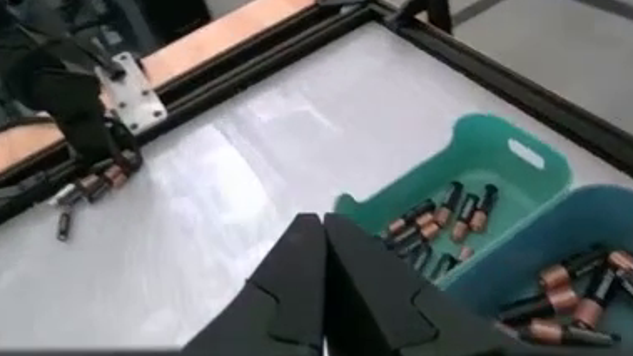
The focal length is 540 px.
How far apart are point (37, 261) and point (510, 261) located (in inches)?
17.05

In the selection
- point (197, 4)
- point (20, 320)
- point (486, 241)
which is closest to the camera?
point (486, 241)

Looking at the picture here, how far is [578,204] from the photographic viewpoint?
37.1cm

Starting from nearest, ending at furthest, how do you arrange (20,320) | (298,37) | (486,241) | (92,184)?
(486,241)
(20,320)
(92,184)
(298,37)

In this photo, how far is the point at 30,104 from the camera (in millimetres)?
510

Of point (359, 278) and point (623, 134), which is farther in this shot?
point (623, 134)

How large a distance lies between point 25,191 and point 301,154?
1.007ft

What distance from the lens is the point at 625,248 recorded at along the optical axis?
1.240ft

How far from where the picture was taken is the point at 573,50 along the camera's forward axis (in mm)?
1850

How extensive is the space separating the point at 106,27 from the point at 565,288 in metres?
2.24

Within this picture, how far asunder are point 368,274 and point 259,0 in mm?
756

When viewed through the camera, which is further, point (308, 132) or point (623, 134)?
point (308, 132)

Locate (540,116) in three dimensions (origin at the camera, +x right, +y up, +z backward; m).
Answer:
(0.198, 0.056, -0.495)

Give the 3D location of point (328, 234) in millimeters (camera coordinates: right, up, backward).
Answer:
(2, -9, -92)

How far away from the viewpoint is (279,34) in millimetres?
675

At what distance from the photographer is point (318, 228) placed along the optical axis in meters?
0.10

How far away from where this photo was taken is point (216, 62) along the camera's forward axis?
657 mm

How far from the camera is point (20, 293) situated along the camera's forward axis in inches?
19.52

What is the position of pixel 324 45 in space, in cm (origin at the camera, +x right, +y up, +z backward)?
(0.9, 16.2, -65.4)

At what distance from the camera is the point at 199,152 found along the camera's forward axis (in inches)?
22.68

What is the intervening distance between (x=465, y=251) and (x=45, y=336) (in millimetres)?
356

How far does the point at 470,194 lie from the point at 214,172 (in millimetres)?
251

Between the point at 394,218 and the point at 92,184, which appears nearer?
the point at 394,218
